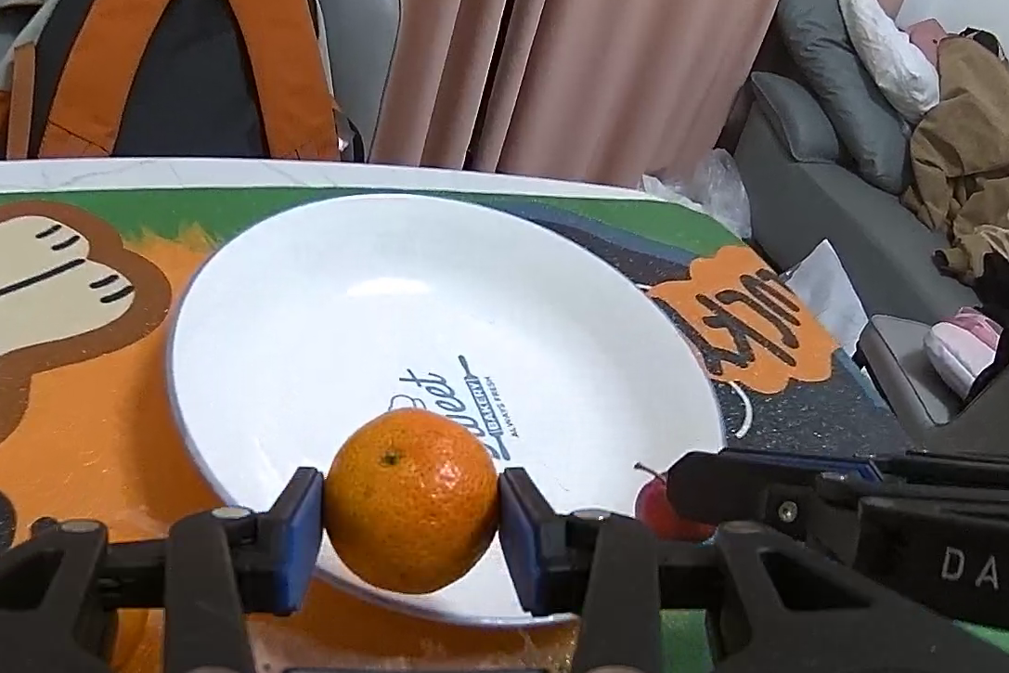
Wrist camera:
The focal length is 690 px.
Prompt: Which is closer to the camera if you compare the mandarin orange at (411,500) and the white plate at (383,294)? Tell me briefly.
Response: The mandarin orange, it seems.

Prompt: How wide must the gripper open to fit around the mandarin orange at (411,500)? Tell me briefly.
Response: Close to 3.3 cm.

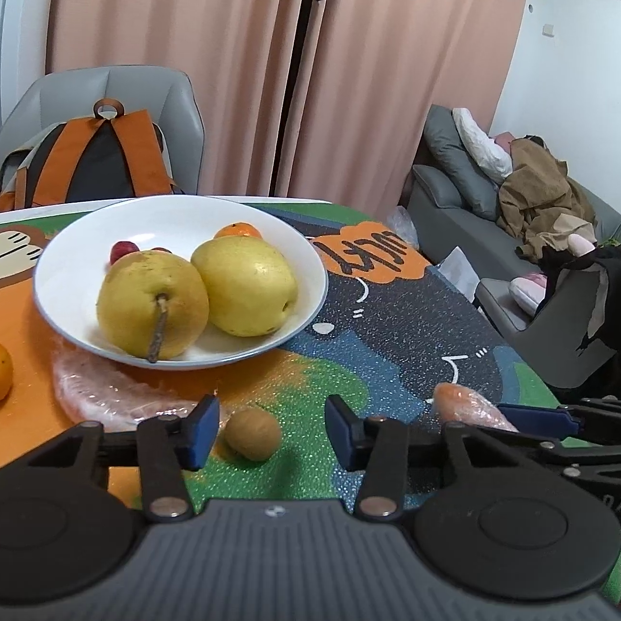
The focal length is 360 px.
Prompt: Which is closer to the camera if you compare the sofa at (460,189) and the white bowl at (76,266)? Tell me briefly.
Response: The white bowl, it seems.

